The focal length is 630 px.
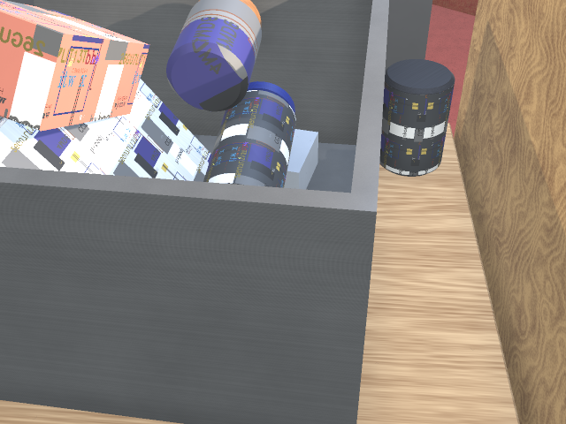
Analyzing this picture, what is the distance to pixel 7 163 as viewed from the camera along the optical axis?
44.4 centimetres

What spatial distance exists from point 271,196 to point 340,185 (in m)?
0.369

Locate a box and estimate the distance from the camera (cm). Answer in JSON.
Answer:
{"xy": [27, 63], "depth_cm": 38.6}

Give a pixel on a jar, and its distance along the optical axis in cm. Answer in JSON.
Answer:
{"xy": [216, 54], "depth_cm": 55.2}

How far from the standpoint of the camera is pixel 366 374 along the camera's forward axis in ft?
1.647

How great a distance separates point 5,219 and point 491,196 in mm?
442

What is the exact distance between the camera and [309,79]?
0.704 meters

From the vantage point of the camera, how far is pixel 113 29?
70.0cm

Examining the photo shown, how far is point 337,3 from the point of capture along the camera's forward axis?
2.111ft

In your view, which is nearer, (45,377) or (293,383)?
(293,383)

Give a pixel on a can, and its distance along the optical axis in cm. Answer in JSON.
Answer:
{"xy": [415, 116], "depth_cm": 65.0}

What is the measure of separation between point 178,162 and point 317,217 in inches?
12.20

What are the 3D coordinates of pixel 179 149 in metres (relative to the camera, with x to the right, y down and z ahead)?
(-0.101, -0.061, 0.616)

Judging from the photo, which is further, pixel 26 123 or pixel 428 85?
pixel 428 85

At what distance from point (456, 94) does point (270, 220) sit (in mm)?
2566

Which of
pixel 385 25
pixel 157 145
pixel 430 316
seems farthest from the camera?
pixel 157 145

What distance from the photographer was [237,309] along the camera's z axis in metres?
0.379

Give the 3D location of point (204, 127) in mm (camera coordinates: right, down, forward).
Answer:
(-95, -103, 766)

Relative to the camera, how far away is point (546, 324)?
1.464 feet

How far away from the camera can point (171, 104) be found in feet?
2.468
